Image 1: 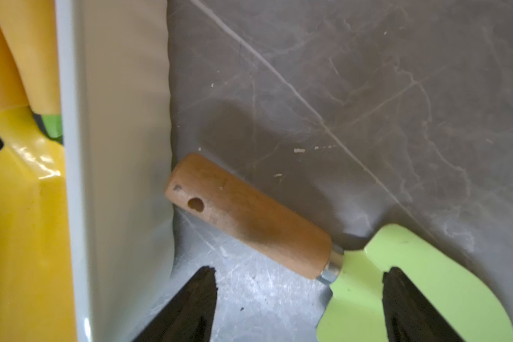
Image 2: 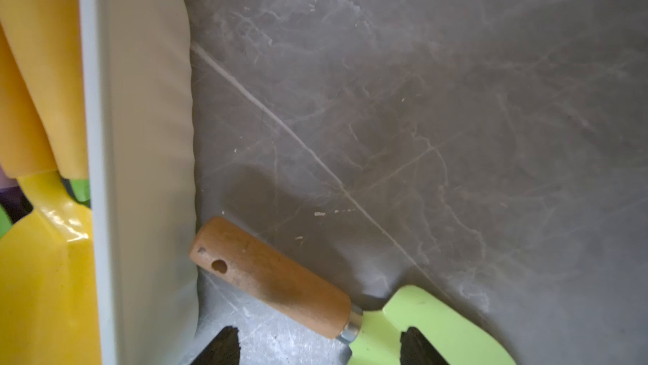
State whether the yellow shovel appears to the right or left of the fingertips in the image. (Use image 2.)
Left
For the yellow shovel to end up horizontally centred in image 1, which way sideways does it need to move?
Right
